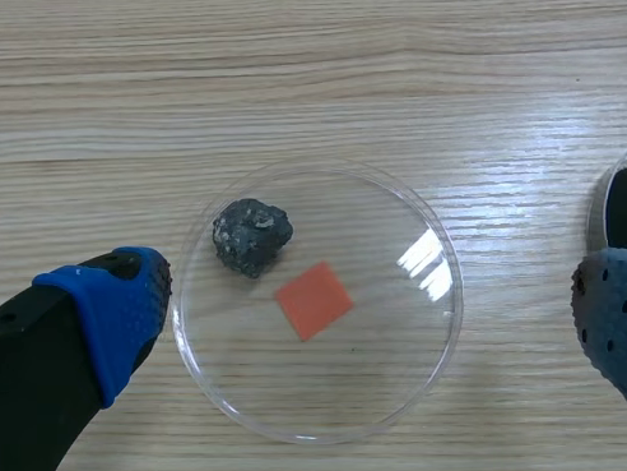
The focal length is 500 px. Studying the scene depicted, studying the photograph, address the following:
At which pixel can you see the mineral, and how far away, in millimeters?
[252,236], 154 millimeters

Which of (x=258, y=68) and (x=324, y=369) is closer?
(x=324, y=369)

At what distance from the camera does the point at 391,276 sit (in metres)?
0.17

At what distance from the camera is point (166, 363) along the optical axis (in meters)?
0.16

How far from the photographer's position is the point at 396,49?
19.9cm

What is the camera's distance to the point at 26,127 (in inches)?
7.77

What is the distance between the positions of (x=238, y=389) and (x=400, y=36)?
146 millimetres

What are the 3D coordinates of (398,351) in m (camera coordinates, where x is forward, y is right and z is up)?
(0.160, 0.028, -0.038)

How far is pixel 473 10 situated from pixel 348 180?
8.9cm

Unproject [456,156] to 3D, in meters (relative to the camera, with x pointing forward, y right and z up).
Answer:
(0.182, 0.052, 0.028)

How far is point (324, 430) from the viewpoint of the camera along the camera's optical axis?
0.503 feet

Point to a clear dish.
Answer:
(412, 363)

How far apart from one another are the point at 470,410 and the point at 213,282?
0.09 meters

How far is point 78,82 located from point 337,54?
0.335 feet

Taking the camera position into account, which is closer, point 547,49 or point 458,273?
point 458,273

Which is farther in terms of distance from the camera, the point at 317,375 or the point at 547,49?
the point at 547,49

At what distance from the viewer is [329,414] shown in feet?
0.51

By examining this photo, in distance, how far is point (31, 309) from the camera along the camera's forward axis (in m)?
0.08

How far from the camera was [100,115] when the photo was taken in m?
0.20
